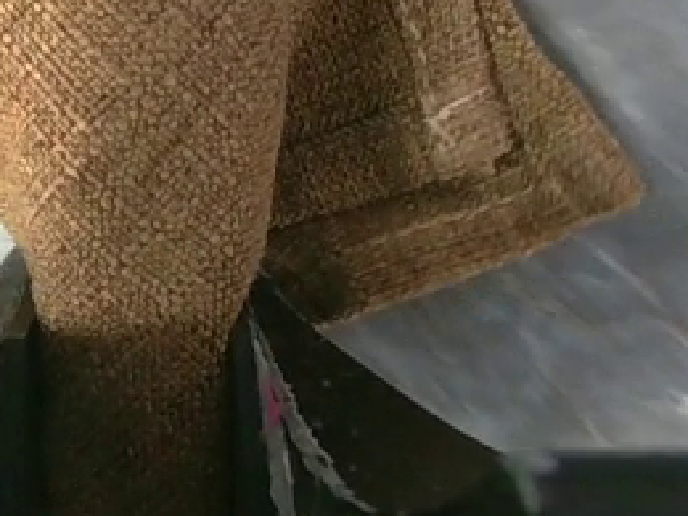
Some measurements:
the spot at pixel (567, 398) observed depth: 5.7 inches
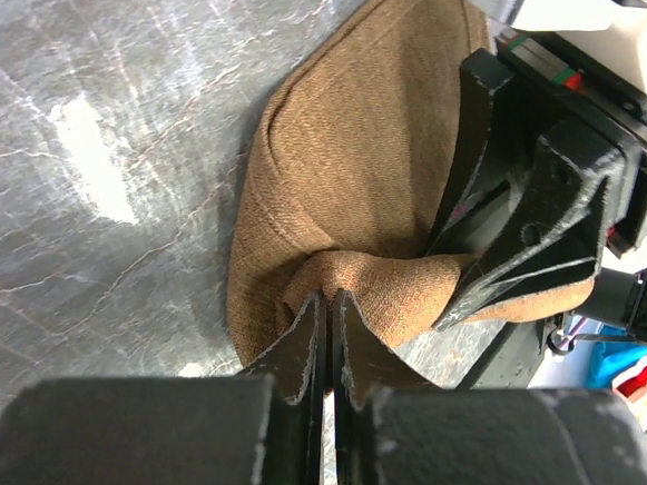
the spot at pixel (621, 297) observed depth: 17.6 inches
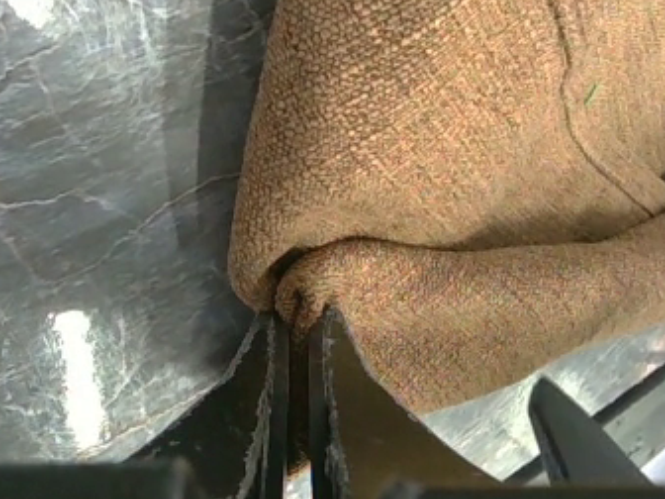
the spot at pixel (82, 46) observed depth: 3.8 inches
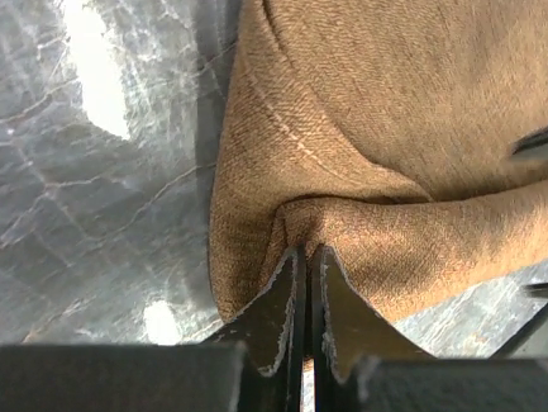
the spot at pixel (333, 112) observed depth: 6.0 inches
